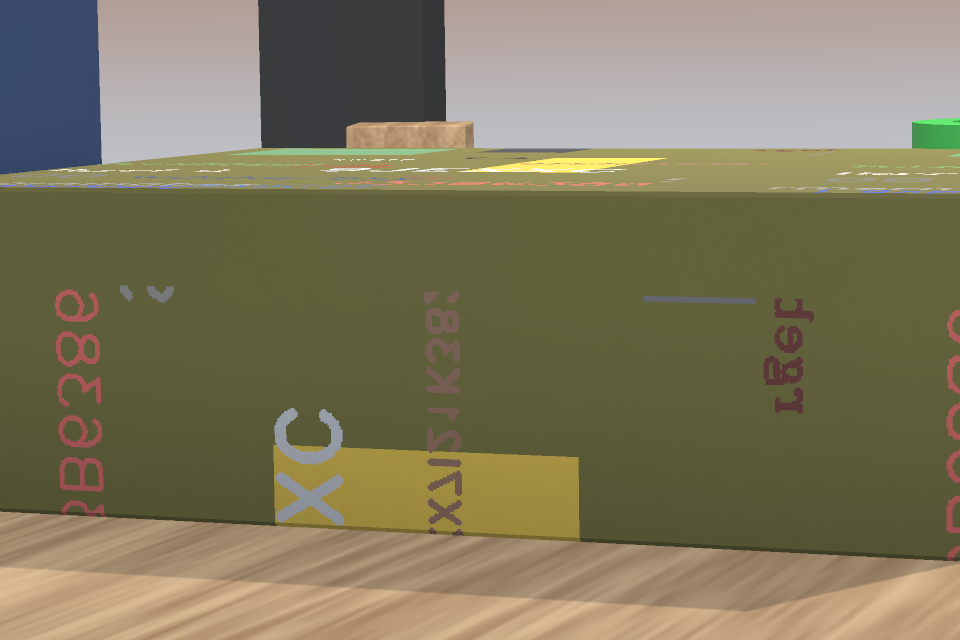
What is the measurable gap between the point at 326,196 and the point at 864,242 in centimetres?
9.4

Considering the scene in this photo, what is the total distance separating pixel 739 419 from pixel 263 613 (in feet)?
0.30

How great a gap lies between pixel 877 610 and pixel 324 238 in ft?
0.41

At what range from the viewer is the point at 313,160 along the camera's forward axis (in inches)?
24.06

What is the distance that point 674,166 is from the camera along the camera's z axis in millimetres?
563

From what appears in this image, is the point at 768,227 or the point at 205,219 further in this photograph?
the point at 205,219

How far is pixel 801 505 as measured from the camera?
18.70 inches

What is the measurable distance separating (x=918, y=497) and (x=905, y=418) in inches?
0.50

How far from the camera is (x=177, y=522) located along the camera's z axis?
516 millimetres

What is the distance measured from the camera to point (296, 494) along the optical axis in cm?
50.7

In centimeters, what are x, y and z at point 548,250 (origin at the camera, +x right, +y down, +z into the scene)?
(1.1, -1.2, 48.6)

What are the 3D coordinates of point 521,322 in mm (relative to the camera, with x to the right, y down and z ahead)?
(7, 0, 489)

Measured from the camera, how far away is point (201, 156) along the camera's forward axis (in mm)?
638

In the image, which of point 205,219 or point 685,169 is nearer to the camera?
point 205,219

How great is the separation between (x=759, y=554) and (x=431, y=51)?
111.73 inches

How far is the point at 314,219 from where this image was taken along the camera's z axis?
501 millimetres

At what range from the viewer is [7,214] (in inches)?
20.57

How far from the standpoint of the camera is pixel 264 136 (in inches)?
131.95

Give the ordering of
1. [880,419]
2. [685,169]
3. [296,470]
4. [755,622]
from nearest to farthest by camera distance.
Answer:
1. [755,622]
2. [880,419]
3. [296,470]
4. [685,169]

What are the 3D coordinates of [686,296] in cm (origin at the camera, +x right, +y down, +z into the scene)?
(3.4, -0.4, 47.9)

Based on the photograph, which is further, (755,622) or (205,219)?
(205,219)

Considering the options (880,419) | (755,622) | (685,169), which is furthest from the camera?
(685,169)
